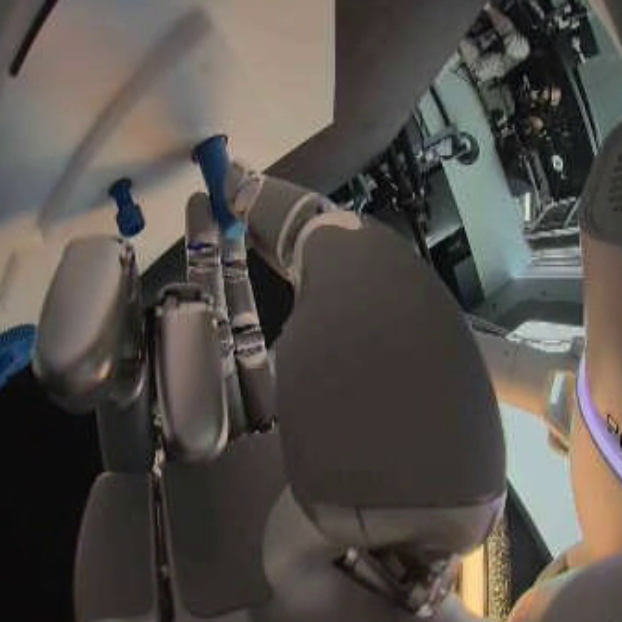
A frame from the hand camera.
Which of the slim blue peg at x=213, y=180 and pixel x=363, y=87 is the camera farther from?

pixel x=363, y=87

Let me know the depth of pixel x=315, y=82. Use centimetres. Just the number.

13.1

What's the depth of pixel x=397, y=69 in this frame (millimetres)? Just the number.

171

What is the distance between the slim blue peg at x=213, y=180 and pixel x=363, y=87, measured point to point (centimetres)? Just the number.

15.0

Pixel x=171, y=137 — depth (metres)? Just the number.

0.091

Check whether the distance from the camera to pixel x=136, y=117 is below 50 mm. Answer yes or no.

no

